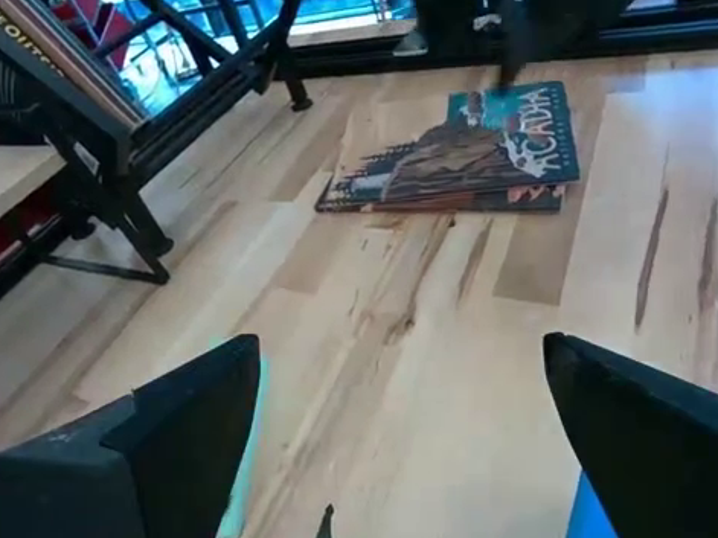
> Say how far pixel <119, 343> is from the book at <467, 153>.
roughly 13.9 in
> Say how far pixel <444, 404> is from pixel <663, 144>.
roughly 11.8 in
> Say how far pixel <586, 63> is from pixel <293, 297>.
roughly 16.4 in
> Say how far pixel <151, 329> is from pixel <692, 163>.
roughly 18.0 in
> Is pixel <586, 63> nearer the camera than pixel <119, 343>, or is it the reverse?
pixel <119, 343>
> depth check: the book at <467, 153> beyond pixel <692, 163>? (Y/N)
Y
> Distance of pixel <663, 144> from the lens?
roughly 16.4 in
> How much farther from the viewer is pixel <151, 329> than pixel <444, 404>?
roughly 4.6 in
